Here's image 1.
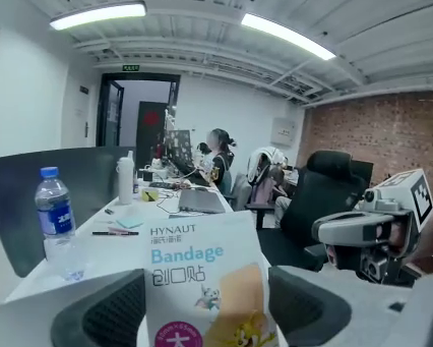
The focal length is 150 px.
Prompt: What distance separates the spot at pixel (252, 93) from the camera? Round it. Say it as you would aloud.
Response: three hundred sixty-four centimetres

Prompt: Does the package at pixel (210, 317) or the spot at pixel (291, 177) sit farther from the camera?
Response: the spot at pixel (291, 177)

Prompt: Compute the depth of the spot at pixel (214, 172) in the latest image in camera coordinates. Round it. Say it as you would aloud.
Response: one hundred twenty-four centimetres

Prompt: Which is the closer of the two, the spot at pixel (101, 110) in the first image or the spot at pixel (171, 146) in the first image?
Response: the spot at pixel (171, 146) in the first image

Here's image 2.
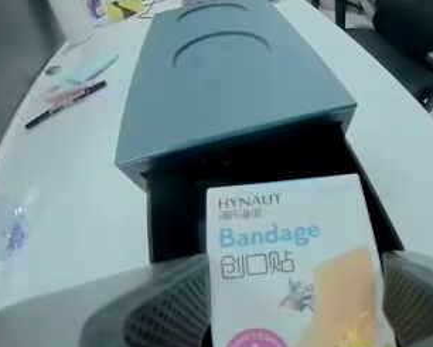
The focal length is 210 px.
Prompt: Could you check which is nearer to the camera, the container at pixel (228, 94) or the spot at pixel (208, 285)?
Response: the spot at pixel (208, 285)

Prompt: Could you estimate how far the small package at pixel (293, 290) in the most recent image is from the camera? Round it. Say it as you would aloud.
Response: eight centimetres

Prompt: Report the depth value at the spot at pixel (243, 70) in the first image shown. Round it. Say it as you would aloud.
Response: three hundred eighteen centimetres

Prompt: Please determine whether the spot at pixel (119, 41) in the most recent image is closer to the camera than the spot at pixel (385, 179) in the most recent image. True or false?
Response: false

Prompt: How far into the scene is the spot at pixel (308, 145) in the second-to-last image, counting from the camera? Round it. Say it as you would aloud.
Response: three hundred seventy-seven centimetres

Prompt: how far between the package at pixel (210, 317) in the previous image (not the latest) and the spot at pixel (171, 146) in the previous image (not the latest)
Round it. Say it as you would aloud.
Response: one hundred thirty centimetres

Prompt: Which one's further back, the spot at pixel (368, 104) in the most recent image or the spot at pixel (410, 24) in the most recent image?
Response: the spot at pixel (410, 24) in the most recent image

